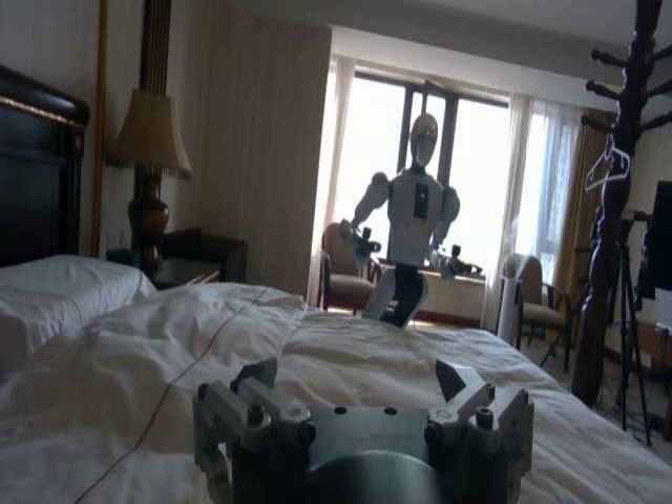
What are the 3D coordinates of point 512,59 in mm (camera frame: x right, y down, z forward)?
(1698, -1456, 3349)

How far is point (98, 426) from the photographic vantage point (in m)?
0.590

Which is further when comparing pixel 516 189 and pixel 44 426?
pixel 516 189

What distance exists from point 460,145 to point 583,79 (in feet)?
5.023

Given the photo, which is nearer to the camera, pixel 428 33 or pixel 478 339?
pixel 478 339

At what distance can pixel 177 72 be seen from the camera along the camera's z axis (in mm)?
2645

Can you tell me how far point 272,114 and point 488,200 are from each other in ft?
10.084

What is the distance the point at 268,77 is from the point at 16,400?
10.278 feet

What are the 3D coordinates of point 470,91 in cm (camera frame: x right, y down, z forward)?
(177.0, -167.7, 463.2)

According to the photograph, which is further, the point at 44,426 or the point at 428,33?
the point at 428,33

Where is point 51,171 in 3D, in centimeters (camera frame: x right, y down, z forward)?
(-123.7, -27.1, 144.9)

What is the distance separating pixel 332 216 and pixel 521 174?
2.575 meters

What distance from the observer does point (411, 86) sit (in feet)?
15.109

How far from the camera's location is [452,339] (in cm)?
155.9

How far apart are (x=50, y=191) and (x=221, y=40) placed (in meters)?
2.233

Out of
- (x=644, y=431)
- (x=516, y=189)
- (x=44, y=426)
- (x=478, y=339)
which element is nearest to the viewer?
(x=44, y=426)

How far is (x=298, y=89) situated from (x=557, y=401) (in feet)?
9.962

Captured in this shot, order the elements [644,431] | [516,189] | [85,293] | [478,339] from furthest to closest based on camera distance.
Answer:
[516,189], [644,431], [478,339], [85,293]

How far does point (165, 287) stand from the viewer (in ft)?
5.637

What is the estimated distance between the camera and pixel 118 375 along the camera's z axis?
2.252ft

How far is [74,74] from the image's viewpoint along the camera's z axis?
5.123 feet

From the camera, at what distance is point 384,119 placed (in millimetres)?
4641

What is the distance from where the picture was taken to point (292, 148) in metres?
3.436
